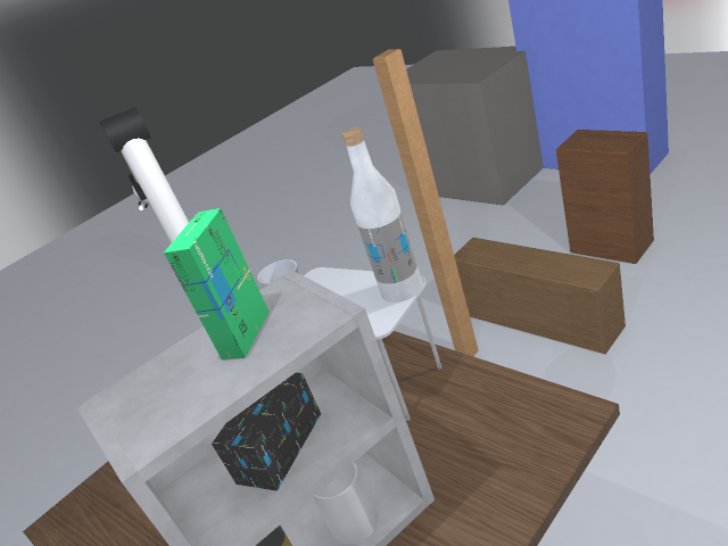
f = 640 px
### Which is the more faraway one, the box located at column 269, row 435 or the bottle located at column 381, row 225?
the bottle

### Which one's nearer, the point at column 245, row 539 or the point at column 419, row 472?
the point at column 245, row 539

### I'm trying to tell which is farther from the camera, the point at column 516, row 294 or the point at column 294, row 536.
the point at column 516, row 294

